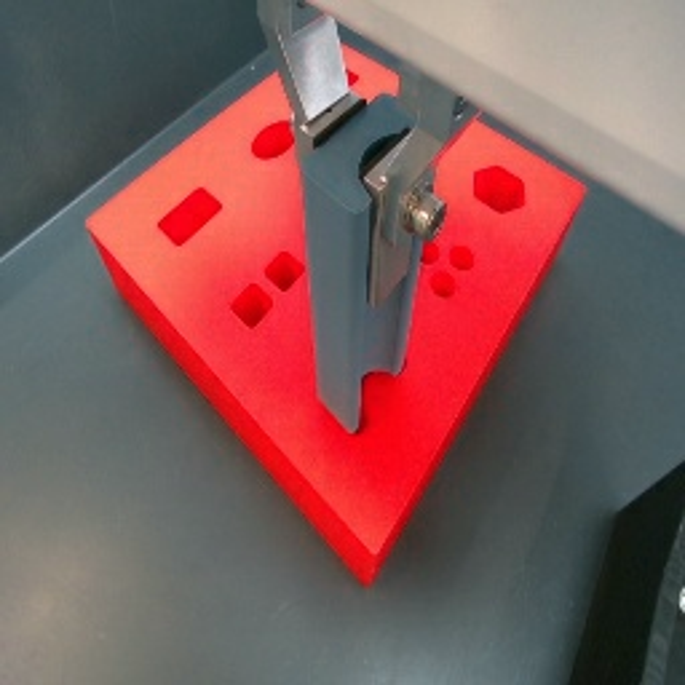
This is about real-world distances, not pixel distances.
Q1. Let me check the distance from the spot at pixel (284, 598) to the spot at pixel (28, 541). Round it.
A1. 14 cm

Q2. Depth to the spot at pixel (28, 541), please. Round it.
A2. 22 cm

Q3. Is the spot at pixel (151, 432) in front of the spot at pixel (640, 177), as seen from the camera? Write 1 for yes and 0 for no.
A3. 0

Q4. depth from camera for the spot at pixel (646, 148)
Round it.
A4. 6 cm

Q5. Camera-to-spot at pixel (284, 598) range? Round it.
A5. 21 cm

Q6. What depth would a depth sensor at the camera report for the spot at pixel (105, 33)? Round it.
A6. 31 cm

